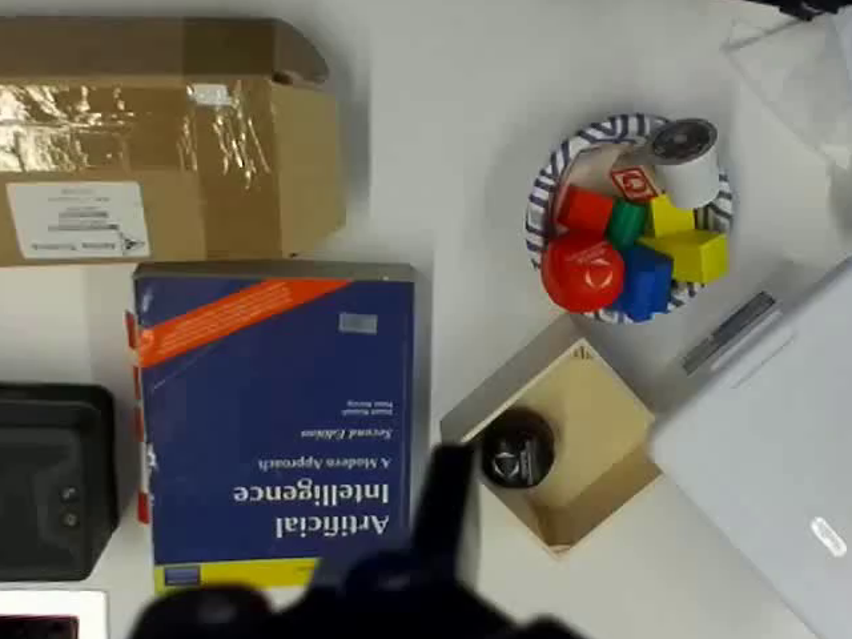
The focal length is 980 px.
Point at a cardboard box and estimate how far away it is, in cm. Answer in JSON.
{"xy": [84, 153], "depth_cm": 59.5}
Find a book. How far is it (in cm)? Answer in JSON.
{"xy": [276, 421], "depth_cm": 69.5}
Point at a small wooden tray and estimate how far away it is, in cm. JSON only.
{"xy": [603, 426], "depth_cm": 78.2}
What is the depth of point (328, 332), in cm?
67.9
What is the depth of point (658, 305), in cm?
70.6
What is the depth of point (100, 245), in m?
0.630
